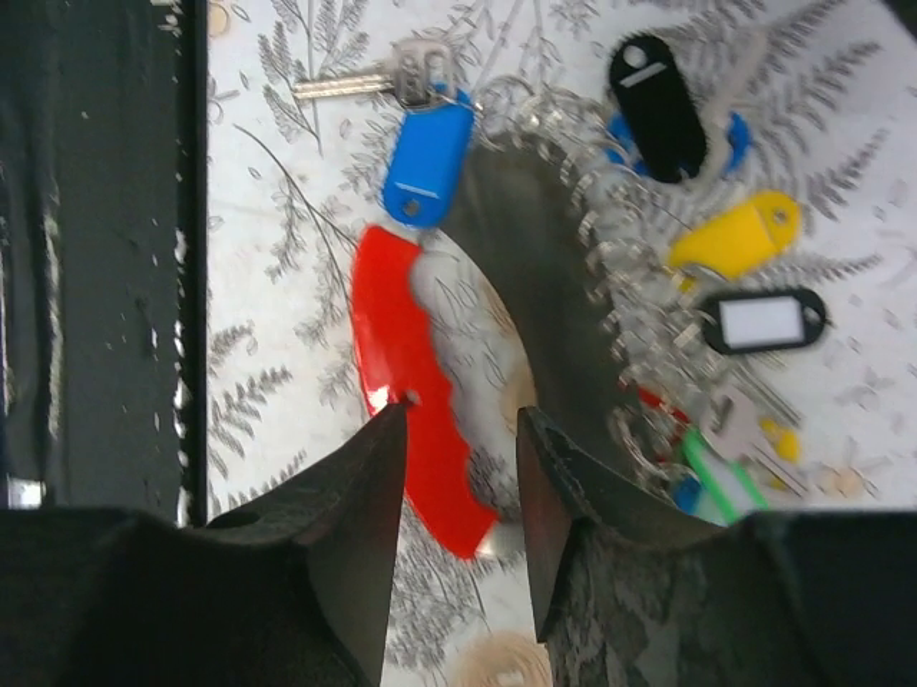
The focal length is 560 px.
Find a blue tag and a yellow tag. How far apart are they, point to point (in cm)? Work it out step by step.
Blue tag: pixel (434, 139), depth: about 18.1 cm
Yellow tag: pixel (752, 232), depth: about 19.1 cm
Gap in the image plane: about 11.2 cm
Depth gap = 19.1 - 18.1 = 1.0 cm
Straight-line distance = sqrt(gap in the image plane^2 + depth gap^2) = sqrt(11.2^2 + 1.0^2) = 11.2 cm
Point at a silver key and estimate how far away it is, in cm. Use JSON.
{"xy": [731, 428], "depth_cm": 19.8}
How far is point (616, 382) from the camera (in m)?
0.194
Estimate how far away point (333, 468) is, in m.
0.098
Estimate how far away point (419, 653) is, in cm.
20.3
